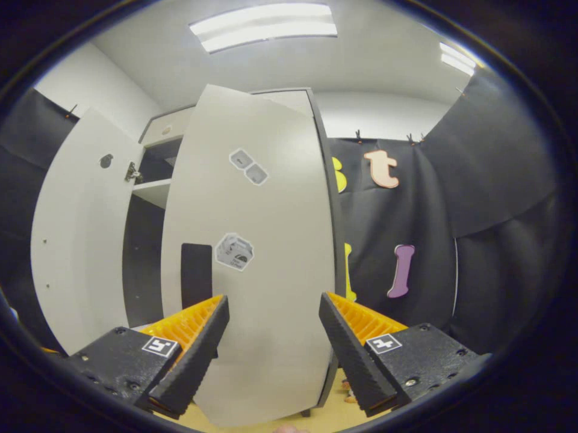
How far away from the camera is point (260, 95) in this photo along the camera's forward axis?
433mm

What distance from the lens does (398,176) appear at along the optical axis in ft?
2.913

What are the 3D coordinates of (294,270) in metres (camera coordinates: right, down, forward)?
(0.009, 0.089, 0.273)

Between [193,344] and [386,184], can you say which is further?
[386,184]

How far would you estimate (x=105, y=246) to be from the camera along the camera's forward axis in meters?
0.283

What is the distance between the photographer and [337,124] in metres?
1.083

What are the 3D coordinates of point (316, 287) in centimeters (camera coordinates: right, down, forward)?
(4.5, 12.5, 27.9)

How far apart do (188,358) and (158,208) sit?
0.596m

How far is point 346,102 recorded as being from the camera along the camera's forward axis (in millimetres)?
1173

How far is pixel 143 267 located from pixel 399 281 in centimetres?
100.9

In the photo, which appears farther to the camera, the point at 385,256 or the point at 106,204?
the point at 385,256

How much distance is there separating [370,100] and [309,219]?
1489 mm

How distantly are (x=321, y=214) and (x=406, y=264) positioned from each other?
0.716 m

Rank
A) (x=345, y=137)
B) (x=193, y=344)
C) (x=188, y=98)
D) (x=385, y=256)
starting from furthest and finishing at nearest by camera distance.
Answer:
(x=188, y=98) > (x=345, y=137) > (x=385, y=256) > (x=193, y=344)

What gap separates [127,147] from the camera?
1.122ft

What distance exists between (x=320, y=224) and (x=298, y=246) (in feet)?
0.199

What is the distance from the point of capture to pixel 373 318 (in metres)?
0.095

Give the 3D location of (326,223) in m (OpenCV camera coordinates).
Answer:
(0.064, 0.013, 0.322)

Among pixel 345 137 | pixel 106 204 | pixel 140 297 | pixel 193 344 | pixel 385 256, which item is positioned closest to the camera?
pixel 193 344

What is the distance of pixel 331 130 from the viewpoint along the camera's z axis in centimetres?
106.8

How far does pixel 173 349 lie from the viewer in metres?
0.054

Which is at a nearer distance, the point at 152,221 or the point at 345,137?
the point at 152,221

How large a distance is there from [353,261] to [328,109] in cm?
113.0
